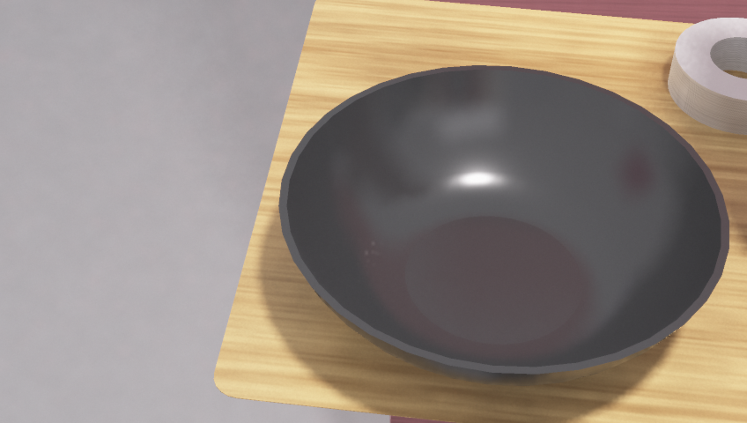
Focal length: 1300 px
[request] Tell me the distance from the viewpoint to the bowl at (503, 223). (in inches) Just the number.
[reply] 20.8
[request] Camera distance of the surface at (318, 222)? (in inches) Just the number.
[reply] 19.5
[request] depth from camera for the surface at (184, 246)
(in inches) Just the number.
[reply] 68.0
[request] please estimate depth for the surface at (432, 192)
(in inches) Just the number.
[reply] 21.1
